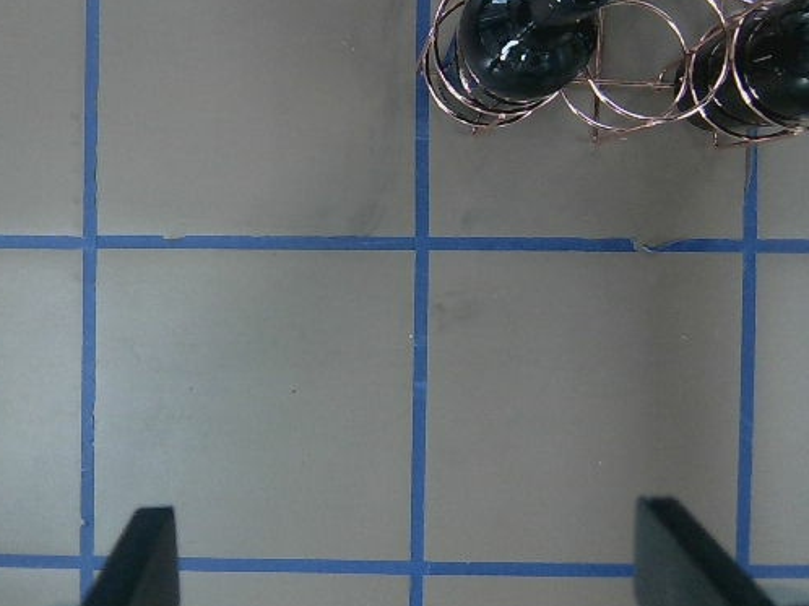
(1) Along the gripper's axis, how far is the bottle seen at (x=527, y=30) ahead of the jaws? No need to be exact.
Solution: I'd say 21 centimetres.
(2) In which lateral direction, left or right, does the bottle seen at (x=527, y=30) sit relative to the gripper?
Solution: Easy: right.
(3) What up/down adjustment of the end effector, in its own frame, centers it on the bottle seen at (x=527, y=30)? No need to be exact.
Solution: Move the gripper 14 centimetres up.
